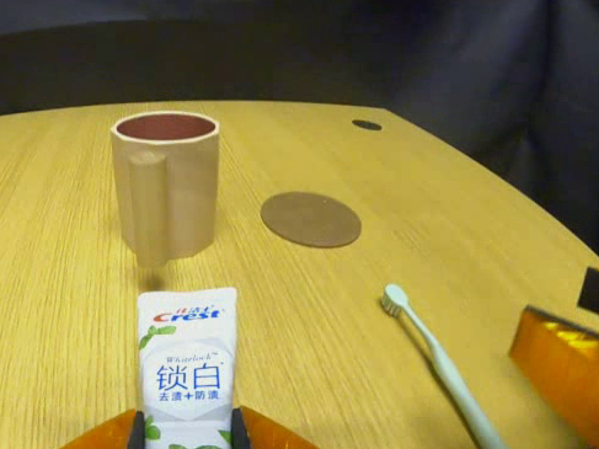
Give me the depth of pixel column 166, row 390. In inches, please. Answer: about 4.7 in
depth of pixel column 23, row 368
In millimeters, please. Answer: about 155 mm
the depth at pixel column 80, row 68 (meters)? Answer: about 0.529 m
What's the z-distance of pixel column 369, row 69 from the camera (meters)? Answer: about 0.708 m
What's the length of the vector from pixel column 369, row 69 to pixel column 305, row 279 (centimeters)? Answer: about 60.3 cm
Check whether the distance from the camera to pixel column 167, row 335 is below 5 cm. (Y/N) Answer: N
